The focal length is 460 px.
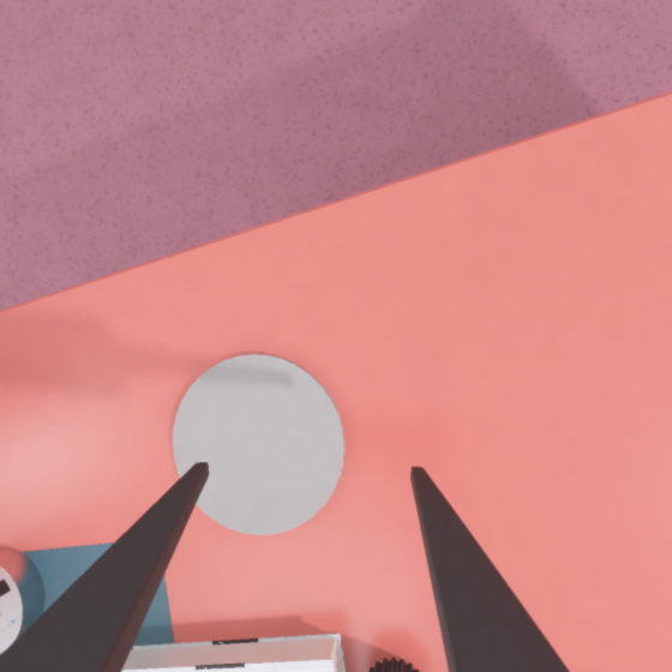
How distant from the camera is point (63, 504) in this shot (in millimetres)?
256

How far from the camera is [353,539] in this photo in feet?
0.743

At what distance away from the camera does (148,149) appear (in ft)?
3.422

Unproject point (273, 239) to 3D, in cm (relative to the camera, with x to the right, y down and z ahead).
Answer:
(-3.2, -4.9, 23.6)

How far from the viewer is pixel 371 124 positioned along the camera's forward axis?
3.118 feet

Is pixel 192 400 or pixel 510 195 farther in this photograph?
pixel 192 400

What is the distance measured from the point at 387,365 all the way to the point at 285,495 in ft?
0.269

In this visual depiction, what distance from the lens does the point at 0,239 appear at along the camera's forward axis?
1113mm

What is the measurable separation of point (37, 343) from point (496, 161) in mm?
262

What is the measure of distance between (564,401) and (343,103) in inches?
36.04

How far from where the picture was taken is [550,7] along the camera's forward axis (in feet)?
2.917

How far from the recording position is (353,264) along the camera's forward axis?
0.228m

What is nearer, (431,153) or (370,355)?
(370,355)

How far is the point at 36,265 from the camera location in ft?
3.588

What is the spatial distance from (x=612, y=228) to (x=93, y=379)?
0.272 metres

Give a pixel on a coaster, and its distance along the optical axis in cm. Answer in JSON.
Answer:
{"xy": [261, 443], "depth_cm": 23.1}

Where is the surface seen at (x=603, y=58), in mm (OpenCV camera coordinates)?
(505, -525, 871)

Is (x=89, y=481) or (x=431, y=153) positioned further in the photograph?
(x=431, y=153)
